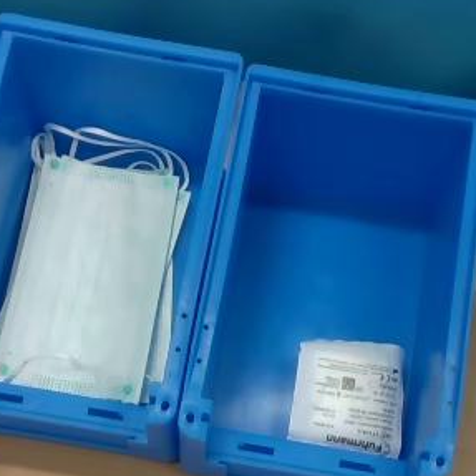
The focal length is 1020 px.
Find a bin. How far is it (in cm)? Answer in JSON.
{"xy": [349, 236], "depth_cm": 72.5}
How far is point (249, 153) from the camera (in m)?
0.611
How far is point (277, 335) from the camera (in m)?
0.682
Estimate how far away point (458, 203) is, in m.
0.620
